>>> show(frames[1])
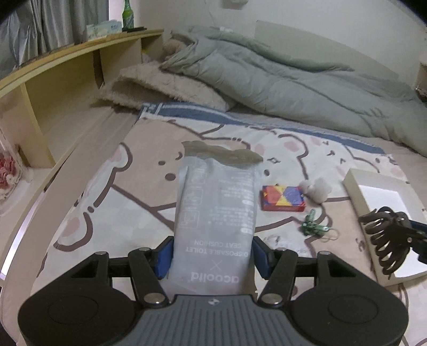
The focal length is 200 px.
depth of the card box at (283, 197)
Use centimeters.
40.7 cm.

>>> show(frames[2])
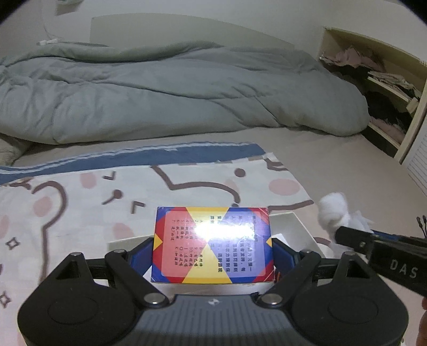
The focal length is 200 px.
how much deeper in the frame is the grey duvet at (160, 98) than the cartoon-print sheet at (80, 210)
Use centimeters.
21.4 cm.

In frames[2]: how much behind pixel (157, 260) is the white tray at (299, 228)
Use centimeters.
16.8 cm.

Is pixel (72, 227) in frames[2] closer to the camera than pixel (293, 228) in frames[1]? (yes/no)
Yes.

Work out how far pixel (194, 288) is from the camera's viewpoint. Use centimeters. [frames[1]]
11.4 cm.

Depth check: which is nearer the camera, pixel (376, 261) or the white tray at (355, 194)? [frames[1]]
Pixel (376, 261).

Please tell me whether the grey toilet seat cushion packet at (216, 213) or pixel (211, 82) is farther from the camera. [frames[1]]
Pixel (211, 82).

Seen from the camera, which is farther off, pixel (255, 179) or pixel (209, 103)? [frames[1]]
Pixel (209, 103).

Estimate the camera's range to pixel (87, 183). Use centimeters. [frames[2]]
30.4 cm.

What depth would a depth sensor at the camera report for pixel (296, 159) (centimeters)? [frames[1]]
52.0 cm.

